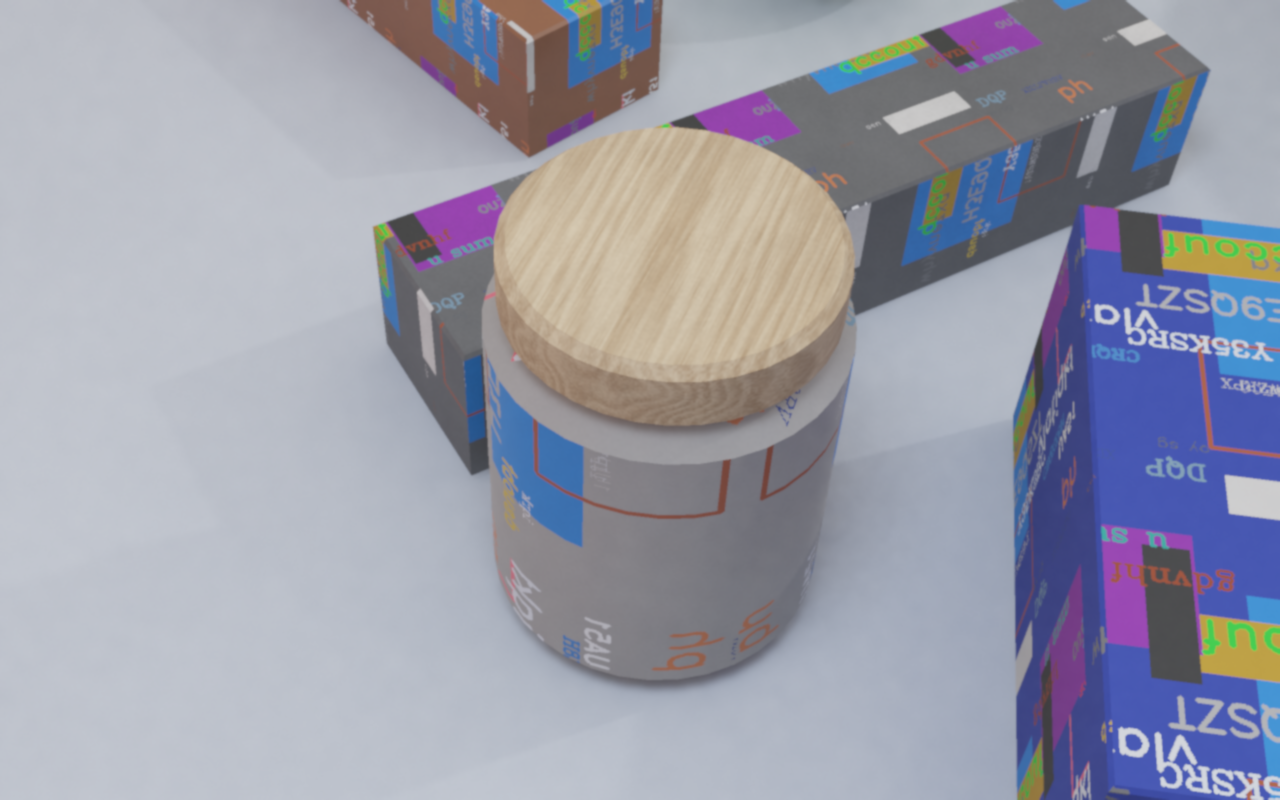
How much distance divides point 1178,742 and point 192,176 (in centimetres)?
29.0

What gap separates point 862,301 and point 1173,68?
0.098 m

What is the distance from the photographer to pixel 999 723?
0.339 metres

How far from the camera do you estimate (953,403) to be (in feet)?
1.294

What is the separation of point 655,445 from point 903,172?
0.134 meters

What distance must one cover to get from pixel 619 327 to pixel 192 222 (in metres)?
0.189

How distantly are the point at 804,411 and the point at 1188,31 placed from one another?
26.6 centimetres

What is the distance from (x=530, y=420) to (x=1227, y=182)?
246 mm

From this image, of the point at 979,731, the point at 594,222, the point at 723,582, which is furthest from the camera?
the point at 979,731

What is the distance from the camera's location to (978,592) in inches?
14.15

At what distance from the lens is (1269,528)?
0.943 ft

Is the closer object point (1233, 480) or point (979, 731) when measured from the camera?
point (1233, 480)

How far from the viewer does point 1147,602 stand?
0.907 ft

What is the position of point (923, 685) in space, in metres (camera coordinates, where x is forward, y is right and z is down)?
(0.344, 0.058, 0.059)

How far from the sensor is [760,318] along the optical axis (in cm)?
27.8

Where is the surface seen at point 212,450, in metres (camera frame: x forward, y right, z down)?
(0.378, -0.097, 0.011)

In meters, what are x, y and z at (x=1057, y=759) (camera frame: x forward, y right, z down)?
(0.294, 0.073, 0.063)

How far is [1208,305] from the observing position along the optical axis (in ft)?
1.057

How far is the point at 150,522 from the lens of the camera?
36.4cm

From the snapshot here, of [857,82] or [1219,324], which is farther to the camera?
[857,82]

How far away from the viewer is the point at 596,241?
0.948 ft

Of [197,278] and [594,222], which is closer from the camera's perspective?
[594,222]

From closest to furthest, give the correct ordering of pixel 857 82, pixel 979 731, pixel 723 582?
pixel 723 582, pixel 979 731, pixel 857 82
